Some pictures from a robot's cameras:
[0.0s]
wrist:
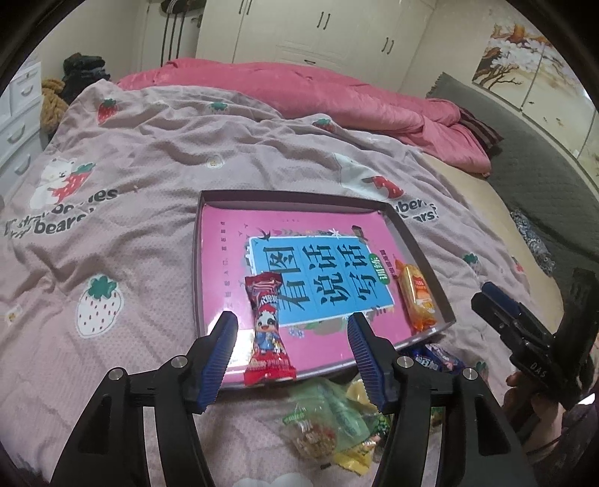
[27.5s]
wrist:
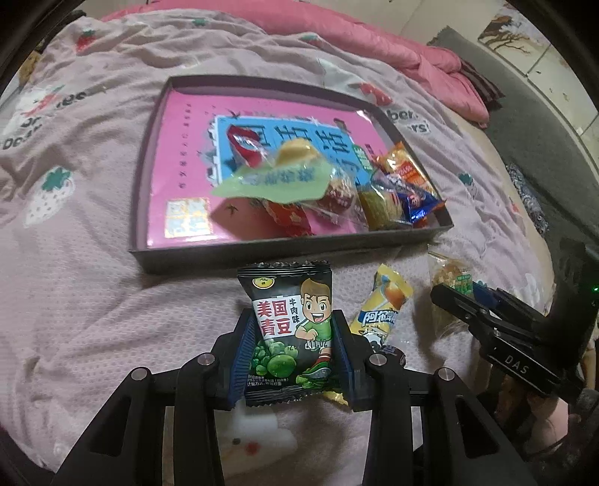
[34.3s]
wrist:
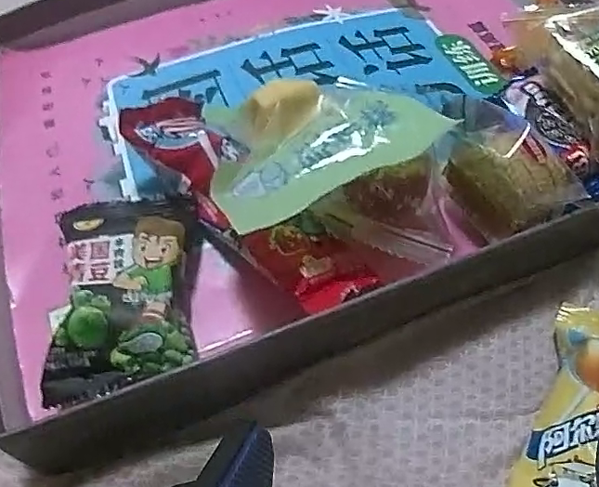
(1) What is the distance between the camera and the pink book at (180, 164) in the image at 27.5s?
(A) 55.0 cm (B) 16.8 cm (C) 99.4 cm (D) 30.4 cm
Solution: B
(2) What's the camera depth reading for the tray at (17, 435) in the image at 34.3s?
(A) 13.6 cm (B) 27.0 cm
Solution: A
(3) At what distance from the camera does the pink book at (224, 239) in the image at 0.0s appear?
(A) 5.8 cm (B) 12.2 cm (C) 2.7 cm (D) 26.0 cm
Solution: D
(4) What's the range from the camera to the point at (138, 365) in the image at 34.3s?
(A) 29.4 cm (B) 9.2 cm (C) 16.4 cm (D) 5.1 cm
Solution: C
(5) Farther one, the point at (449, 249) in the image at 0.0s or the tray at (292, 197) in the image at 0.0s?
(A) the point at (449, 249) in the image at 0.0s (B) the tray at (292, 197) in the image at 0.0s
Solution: A
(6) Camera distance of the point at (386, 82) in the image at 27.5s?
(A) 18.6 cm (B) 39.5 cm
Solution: B
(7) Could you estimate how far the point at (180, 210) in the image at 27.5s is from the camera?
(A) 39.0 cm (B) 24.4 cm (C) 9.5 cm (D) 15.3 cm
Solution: D
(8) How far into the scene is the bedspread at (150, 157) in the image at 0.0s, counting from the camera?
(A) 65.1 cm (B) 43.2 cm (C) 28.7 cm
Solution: C
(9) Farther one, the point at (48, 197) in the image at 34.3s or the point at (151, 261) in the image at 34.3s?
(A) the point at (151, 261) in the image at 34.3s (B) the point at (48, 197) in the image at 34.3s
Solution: B
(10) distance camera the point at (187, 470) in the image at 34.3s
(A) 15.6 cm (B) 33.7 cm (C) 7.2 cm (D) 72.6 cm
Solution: A
